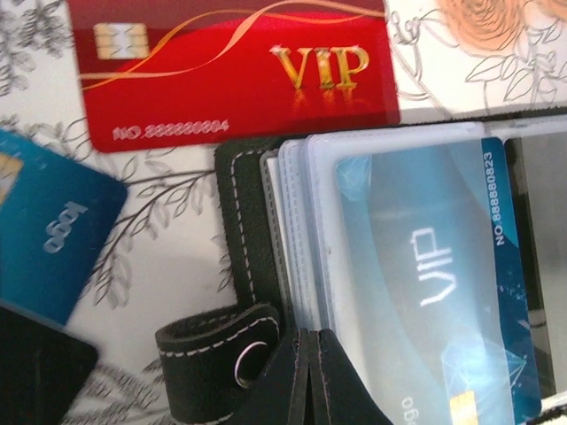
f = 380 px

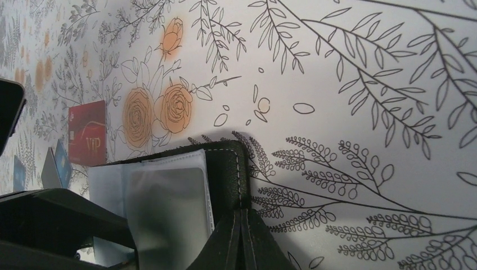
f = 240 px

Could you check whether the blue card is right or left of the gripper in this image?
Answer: left
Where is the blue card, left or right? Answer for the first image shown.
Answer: left
